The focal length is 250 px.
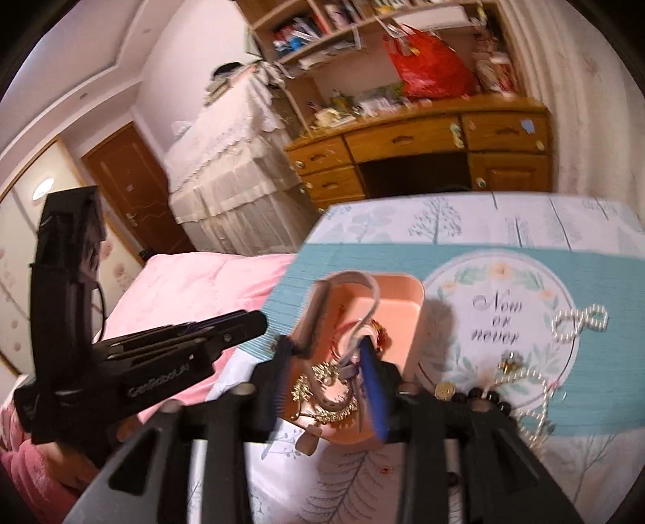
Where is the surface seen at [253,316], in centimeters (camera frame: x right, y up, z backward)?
(-4.9, -2.8, -16.9)

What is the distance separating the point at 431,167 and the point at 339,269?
2.454ft

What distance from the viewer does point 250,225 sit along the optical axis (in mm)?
1531

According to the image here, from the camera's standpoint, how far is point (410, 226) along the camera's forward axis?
0.369m

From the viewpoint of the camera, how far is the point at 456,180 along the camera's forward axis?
0.816 metres

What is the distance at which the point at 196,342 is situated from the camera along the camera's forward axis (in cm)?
10.7

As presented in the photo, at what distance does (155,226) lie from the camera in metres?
2.613

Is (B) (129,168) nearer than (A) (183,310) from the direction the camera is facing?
No

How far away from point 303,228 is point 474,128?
3.368ft

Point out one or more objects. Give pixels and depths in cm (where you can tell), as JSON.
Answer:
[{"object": "pale pink watch strap", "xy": [375, 296]}, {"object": "pink tray", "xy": [403, 306], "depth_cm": 27.1}, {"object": "pearl necklace", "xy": [532, 387]}, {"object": "teal placemat", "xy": [605, 282]}]

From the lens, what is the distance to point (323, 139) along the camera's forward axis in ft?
3.146

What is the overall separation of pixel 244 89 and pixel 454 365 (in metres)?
1.489

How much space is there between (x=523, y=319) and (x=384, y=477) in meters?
0.202

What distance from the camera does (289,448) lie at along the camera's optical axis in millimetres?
206

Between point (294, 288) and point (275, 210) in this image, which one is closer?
point (294, 288)

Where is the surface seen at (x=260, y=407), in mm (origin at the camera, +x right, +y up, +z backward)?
(-21, -42, -71)

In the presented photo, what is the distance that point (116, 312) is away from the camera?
4.238 feet
